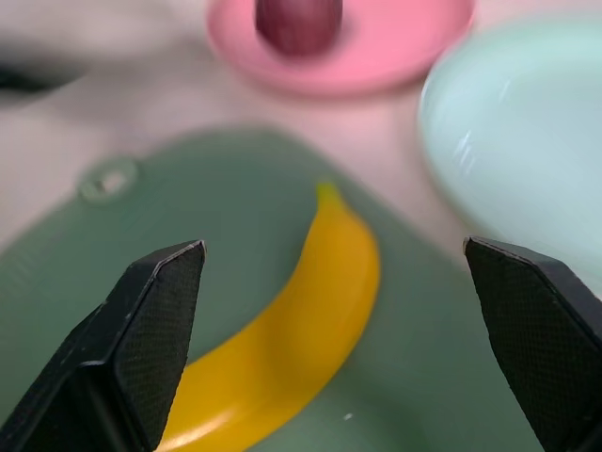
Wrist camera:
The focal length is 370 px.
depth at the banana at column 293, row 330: 149 millimeters
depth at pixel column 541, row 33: 239 millimeters
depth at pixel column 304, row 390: 146 millimeters
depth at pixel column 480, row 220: 188 millimeters
